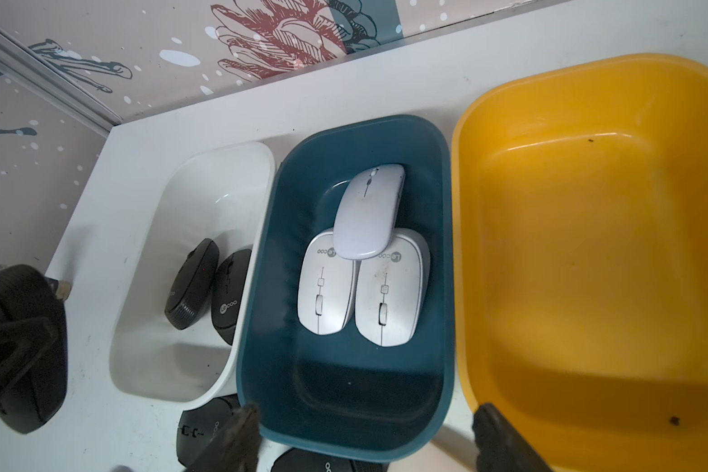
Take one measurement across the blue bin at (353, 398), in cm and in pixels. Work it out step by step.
True span ≈ 24.8 cm
Edges: (346, 126), (346, 457)
Span in the image = 457 − 126 = 331 px
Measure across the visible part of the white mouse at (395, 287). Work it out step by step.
True span ≈ 5.9 cm
Edges: (357, 280), (425, 293)
Span in the image = √((425 − 357)² + (293 − 280)²) = 69 px
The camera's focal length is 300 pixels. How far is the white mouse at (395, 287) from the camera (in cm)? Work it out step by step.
Depth = focal length × true span ÷ span in the image = 300 × 5.9 ÷ 69 = 25.7 cm
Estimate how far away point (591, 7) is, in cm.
31.3
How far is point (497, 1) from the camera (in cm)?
37.4
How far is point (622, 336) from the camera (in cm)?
21.1
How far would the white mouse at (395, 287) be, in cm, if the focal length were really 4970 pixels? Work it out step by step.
Depth = focal length × true span ÷ span in the image = 4970 × 5.9 ÷ 69 = 425.0 cm
